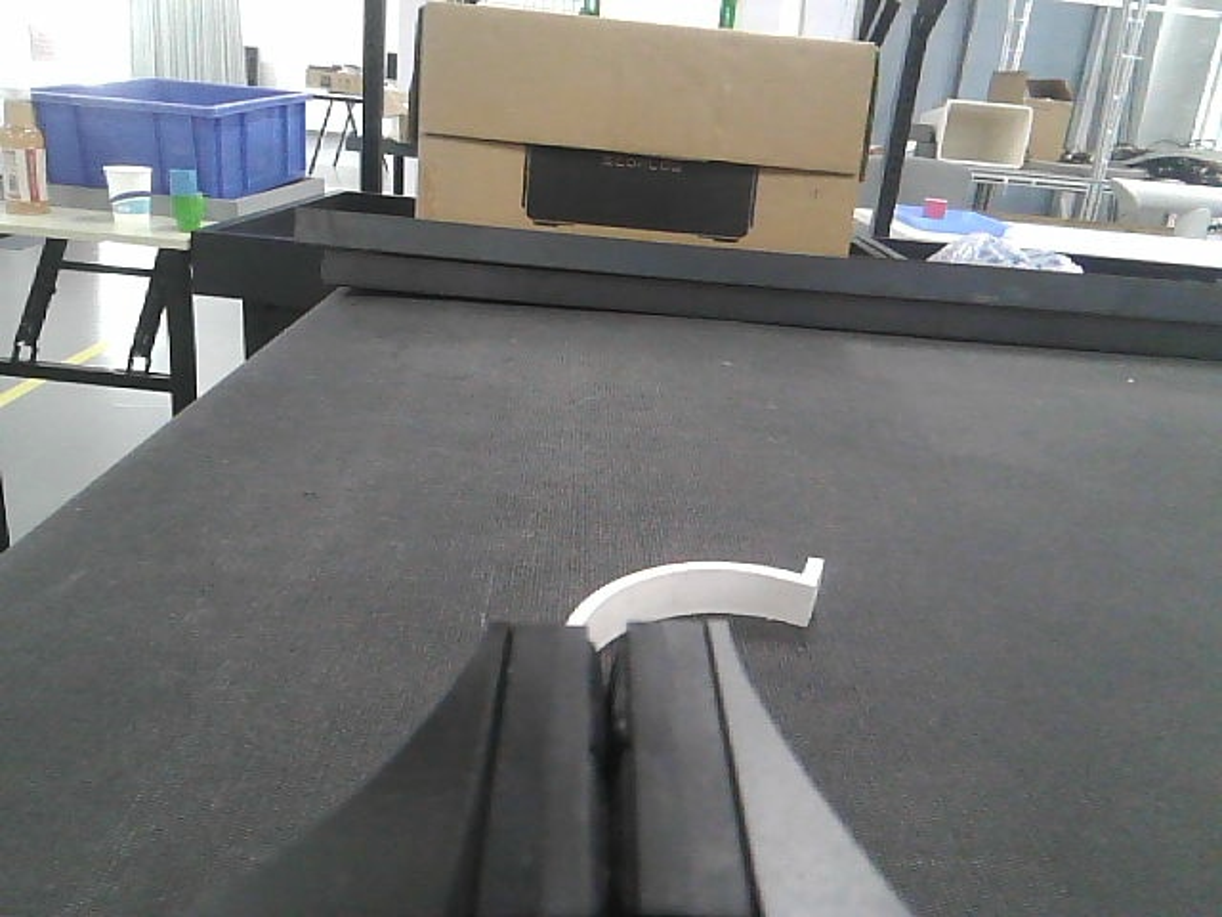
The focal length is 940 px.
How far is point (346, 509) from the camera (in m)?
0.510
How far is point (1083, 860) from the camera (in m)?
0.309
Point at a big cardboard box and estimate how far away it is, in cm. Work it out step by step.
Position in the image: (638, 127)
Opposite edges: (419, 110), (864, 151)
Size in the image = √((864 − 419)² + (151 − 110)²) = 447 px
Real size ≈ 45.7 cm
Depth = focal length × real size ÷ size in the image = 940 × 45.7 ÷ 447 = 96.1 cm
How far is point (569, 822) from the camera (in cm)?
7.7
